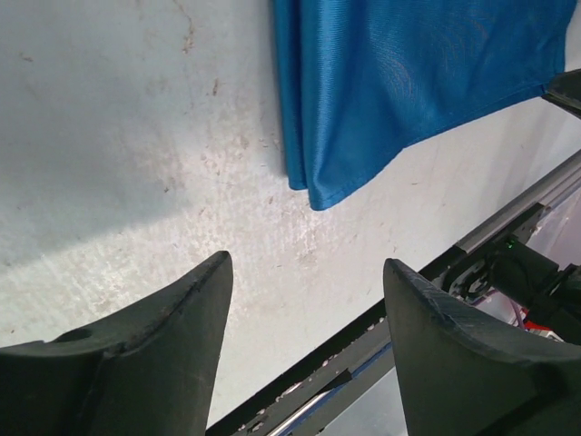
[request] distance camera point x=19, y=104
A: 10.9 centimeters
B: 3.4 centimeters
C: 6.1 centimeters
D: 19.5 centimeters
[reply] A: 10.9 centimeters
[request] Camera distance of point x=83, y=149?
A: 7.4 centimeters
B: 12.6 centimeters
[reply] B: 12.6 centimeters
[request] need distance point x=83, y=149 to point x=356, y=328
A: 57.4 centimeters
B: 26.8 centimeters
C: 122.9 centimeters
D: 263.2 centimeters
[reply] B: 26.8 centimeters
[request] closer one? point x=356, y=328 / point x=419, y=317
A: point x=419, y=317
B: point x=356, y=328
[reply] A: point x=419, y=317
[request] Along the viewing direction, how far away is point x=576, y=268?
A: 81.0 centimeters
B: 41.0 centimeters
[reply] B: 41.0 centimeters
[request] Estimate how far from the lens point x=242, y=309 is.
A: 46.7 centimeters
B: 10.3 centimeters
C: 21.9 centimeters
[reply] C: 21.9 centimeters
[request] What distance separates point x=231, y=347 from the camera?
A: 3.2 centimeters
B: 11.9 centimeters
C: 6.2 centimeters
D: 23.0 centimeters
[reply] D: 23.0 centimeters
